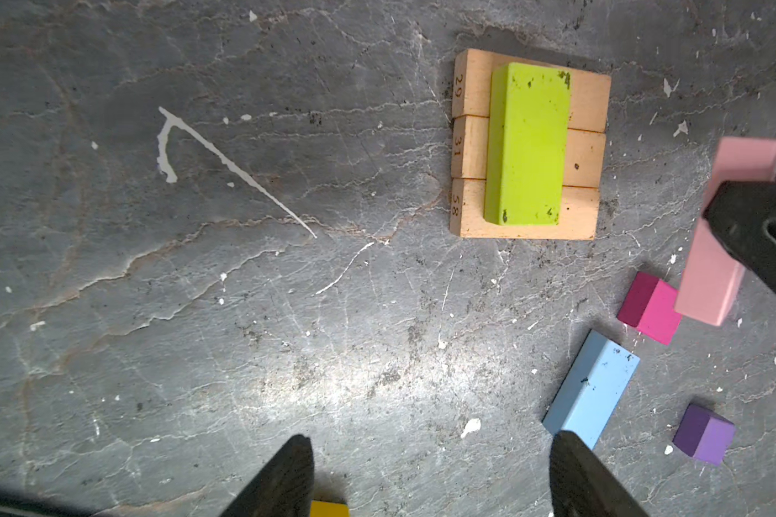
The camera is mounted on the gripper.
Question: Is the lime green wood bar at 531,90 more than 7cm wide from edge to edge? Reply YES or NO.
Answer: NO

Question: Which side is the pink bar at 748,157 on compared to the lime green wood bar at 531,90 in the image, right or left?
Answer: right

